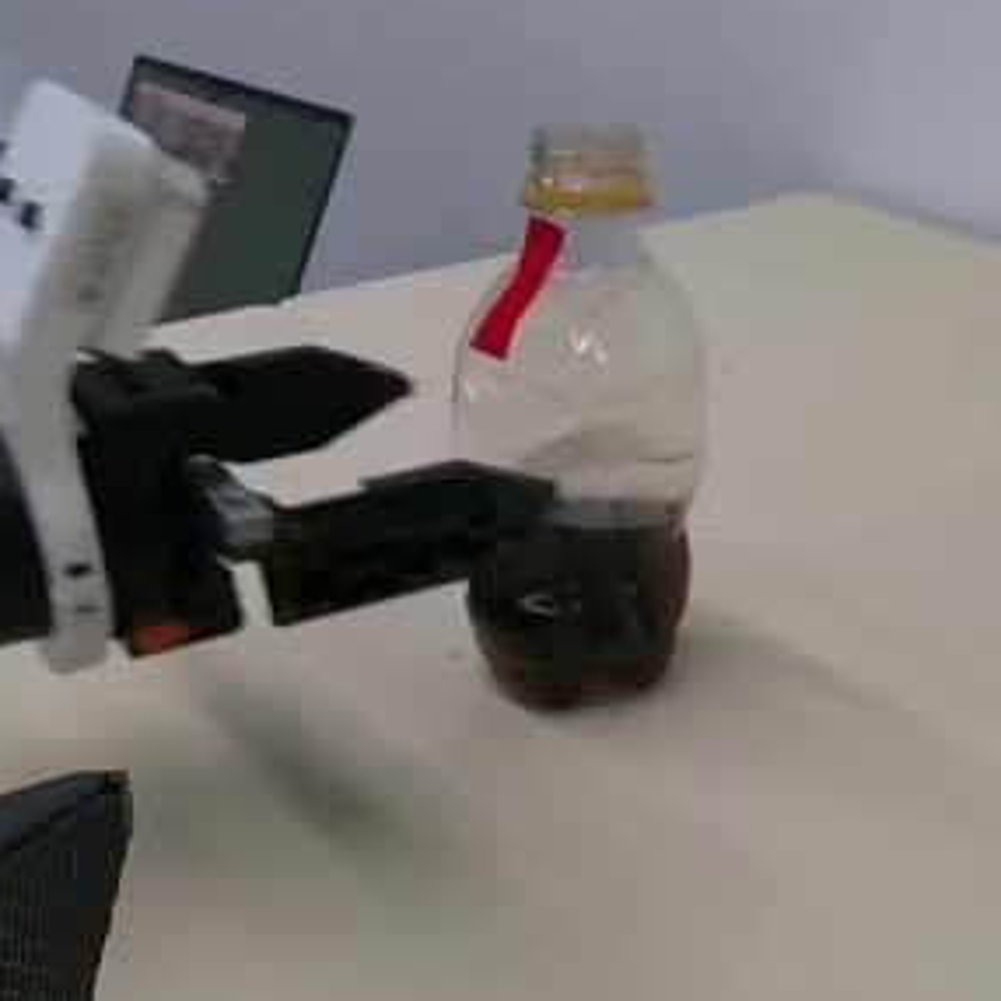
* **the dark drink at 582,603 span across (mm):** 64
